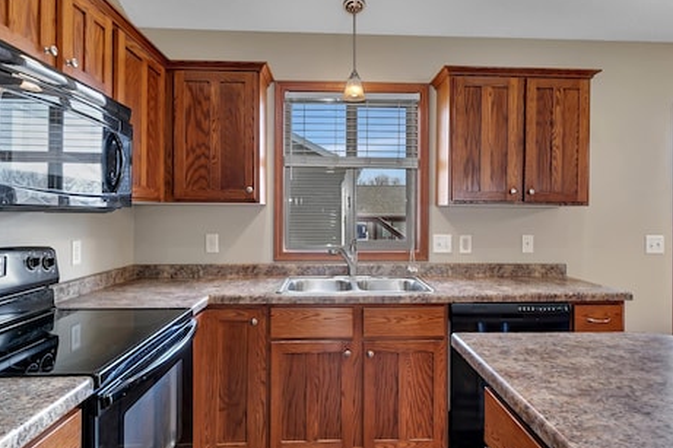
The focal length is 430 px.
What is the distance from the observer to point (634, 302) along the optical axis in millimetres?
2838

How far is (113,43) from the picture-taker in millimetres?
1884

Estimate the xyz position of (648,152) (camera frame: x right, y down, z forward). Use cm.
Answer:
(208, -48, 280)

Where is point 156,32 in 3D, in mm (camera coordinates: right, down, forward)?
(-1144, -1222, 2765)

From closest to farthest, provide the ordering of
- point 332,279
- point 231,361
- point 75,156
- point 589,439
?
1. point 589,439
2. point 75,156
3. point 231,361
4. point 332,279

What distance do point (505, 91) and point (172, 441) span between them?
238 centimetres

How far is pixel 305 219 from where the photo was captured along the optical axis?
288 centimetres

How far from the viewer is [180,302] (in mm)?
1954

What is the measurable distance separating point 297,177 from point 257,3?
1.08m

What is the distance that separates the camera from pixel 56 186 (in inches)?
54.0

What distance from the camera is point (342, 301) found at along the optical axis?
84.6 inches

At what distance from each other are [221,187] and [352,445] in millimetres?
1535

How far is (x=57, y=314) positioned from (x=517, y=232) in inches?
101

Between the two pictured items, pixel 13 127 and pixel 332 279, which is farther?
pixel 332 279

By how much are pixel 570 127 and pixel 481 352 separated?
1.84 metres

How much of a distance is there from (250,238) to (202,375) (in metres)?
0.96

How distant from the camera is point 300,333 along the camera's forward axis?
2162 mm

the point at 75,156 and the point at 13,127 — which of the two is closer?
the point at 13,127

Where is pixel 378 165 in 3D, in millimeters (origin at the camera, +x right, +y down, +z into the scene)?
(285, -389, 2848)

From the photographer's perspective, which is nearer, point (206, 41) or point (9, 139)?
point (9, 139)

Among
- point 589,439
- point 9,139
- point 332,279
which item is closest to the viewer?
point 589,439

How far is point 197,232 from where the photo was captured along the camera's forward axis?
2797 millimetres

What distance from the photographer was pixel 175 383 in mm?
1649
